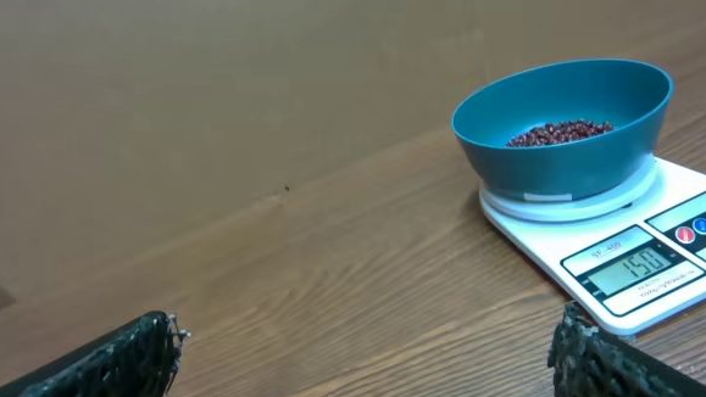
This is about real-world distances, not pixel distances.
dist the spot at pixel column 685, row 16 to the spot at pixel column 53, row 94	96.0 cm.
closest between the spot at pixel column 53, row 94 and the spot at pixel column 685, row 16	The spot at pixel column 53, row 94.
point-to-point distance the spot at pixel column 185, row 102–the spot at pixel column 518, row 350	50.5 cm.
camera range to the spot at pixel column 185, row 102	55.1 cm.
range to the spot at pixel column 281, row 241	49.4 cm.
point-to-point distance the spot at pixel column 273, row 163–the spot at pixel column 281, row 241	16.0 cm.
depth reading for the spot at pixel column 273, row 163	60.9 cm.
